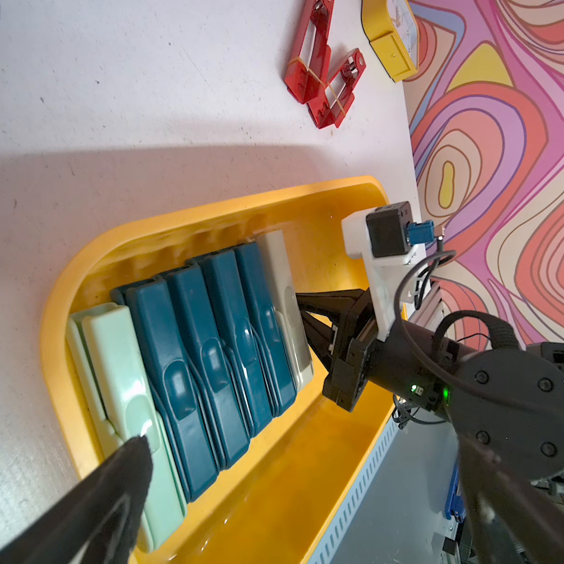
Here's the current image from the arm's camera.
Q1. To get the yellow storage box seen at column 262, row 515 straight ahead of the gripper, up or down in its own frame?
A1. Down.

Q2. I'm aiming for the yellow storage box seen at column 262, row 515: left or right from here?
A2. Left.

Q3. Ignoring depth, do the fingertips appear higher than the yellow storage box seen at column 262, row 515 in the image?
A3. Yes.

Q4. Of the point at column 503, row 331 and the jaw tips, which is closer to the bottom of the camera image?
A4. The jaw tips.

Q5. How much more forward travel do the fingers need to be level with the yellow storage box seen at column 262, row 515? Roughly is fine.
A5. 8 centimeters.

